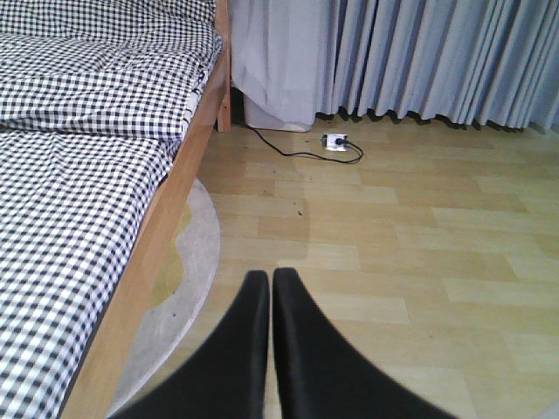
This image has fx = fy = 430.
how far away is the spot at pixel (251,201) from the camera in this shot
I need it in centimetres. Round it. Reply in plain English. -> The spot at pixel (251,201) lies at roughly 169 cm from the camera.
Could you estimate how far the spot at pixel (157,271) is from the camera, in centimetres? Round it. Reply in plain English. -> Along the camera's viewing axis, the spot at pixel (157,271) is 102 cm out.
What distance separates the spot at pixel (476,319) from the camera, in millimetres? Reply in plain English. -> The depth of the spot at pixel (476,319) is 1271 mm.
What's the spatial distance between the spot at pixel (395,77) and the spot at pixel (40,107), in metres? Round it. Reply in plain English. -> The actual distance between the spot at pixel (395,77) and the spot at pixel (40,107) is close to 1.69 m.
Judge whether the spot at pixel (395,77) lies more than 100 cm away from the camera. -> Yep
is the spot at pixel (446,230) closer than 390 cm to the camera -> Yep
